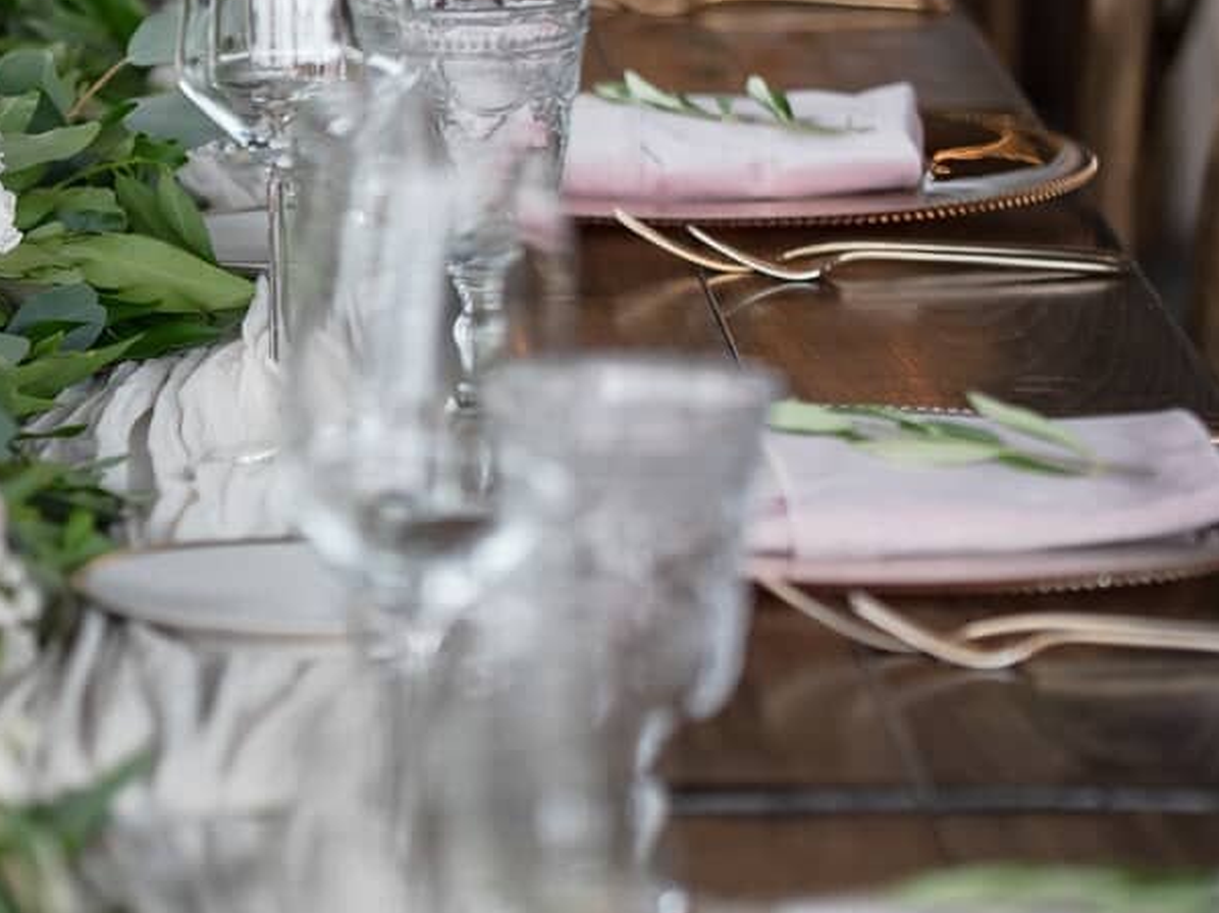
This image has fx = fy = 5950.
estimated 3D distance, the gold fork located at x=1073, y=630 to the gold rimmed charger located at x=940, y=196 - 49 centimetres
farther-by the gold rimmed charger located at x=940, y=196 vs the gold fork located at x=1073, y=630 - 47 centimetres
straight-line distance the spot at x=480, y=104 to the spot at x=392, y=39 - 4 centimetres
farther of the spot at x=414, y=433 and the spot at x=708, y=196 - the spot at x=708, y=196
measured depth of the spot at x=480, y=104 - 217 centimetres
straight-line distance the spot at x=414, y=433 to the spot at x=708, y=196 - 63 centimetres
